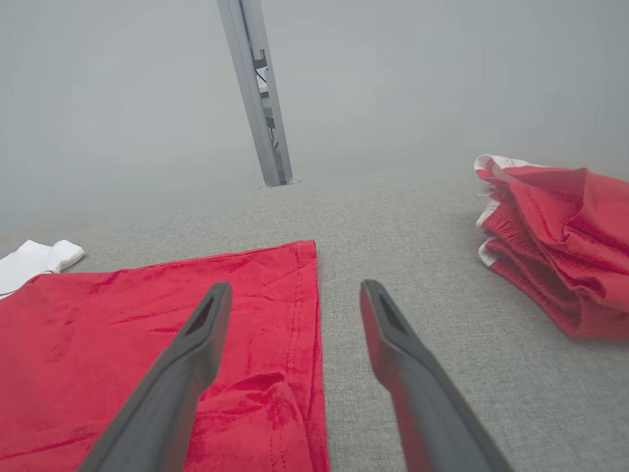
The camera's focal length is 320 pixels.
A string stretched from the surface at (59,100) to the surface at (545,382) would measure 89.3 cm.
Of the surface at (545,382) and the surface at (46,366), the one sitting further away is the surface at (46,366).
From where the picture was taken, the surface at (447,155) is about 73.7 cm away.
